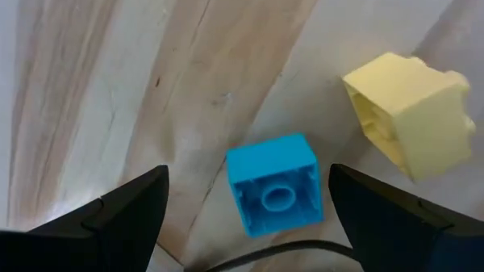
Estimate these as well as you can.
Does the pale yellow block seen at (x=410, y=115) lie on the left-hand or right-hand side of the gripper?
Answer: right
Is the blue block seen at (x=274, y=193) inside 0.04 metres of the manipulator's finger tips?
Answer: yep
